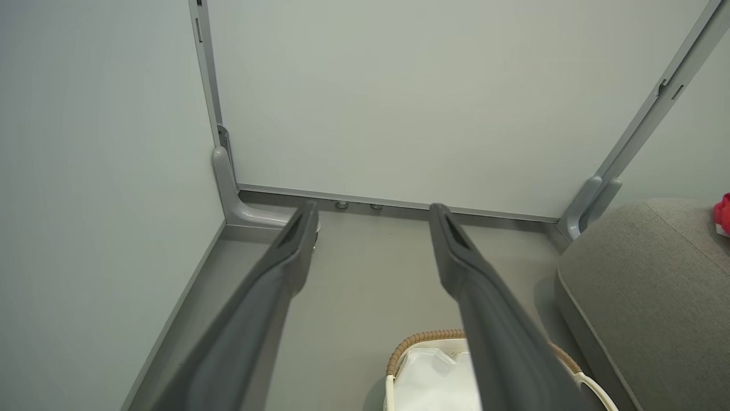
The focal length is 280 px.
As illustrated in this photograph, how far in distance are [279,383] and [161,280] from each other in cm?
25.3

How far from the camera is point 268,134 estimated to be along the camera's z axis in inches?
25.06

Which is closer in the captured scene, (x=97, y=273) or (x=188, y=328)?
(x=97, y=273)

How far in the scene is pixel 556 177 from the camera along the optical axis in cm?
74.0

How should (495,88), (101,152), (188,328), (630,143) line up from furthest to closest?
(630,143) > (495,88) > (188,328) > (101,152)

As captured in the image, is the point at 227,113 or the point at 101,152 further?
the point at 227,113

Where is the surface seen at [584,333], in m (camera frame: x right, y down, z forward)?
(0.417, 0.267, 0.510)

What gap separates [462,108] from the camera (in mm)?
618

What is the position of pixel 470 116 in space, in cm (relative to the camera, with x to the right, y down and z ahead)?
(23.8, -17.8, 63.0)

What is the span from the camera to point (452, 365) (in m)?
0.424

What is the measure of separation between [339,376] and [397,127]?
0.515 meters

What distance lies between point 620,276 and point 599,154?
38.8 centimetres

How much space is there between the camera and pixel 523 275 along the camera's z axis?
72.8 cm

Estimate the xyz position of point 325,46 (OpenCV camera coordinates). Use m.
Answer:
(-0.078, -0.287, 0.532)

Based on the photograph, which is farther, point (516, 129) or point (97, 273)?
point (516, 129)

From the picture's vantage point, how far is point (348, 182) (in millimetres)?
727

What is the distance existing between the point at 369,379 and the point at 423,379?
11.6 centimetres

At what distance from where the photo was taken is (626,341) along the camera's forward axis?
1.393 ft

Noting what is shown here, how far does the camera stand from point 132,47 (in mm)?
289

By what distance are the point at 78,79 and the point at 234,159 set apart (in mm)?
447

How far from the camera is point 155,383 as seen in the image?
1.377 ft

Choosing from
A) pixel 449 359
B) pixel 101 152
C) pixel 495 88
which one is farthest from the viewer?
pixel 495 88

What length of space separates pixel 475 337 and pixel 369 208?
0.786m
